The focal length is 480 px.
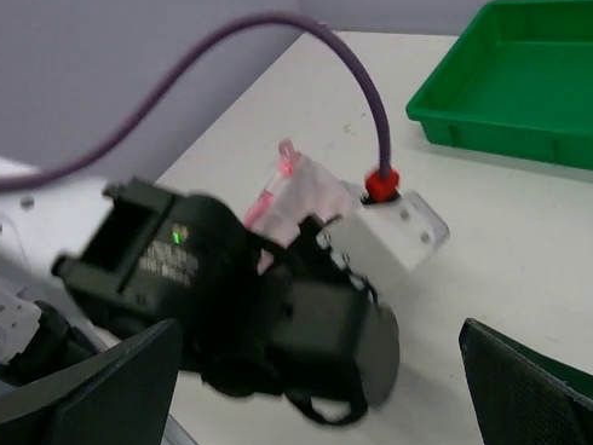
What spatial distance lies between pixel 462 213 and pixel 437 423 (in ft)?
0.785

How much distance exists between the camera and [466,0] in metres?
0.754

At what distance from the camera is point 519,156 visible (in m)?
0.548

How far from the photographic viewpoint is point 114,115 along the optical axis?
846mm

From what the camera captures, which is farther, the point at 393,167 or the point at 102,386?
the point at 393,167

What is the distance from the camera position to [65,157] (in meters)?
0.811

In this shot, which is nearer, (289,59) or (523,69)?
(523,69)

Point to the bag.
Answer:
(285, 189)

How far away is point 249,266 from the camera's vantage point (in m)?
0.261

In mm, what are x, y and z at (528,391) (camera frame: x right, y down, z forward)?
(51, 37, 99)

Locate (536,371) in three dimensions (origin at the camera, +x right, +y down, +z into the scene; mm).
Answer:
(51, 32, 97)

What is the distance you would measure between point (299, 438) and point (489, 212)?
0.314 metres

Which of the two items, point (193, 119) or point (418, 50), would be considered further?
point (193, 119)

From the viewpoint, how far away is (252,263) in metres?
0.264

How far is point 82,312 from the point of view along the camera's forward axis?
223mm

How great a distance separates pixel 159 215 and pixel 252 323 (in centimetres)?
7.1

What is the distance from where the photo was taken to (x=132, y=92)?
85.6cm

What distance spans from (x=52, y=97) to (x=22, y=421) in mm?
808
